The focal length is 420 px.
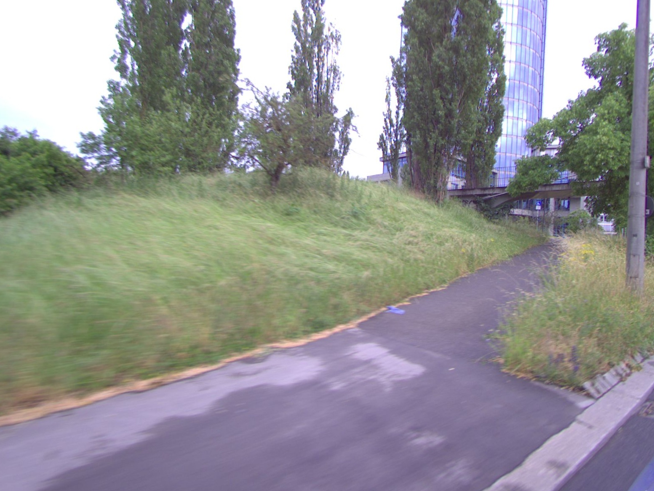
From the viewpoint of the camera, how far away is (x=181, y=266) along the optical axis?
5731 millimetres

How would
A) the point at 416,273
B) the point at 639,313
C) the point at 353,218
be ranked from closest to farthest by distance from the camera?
the point at 639,313 → the point at 416,273 → the point at 353,218

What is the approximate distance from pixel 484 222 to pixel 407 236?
411 inches

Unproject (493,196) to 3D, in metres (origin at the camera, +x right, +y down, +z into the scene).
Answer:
(10.47, -2.97, 25.97)

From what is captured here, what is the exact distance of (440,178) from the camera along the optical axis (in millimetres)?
22711

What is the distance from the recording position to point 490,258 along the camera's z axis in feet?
45.3

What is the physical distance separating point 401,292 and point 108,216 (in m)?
6.40

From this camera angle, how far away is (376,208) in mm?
15468

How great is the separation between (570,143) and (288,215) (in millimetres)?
15574

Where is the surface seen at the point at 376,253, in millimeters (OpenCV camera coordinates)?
(1134, 177, 9566)

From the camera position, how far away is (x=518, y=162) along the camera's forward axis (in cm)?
2074

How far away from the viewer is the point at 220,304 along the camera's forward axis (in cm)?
548

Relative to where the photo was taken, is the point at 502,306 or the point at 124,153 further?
the point at 124,153

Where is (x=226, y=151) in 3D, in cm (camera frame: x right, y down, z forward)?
(-301, -271, 1261)

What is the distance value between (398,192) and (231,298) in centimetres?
1593

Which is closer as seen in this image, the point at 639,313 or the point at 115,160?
the point at 639,313

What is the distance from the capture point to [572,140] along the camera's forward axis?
20.2 meters

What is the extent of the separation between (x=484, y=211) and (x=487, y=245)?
41.7ft

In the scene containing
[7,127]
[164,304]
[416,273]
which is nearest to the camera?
[164,304]

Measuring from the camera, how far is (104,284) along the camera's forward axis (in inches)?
192

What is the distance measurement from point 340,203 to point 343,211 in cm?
116

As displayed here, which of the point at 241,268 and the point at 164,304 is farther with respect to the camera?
the point at 241,268

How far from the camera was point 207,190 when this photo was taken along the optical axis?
14063mm
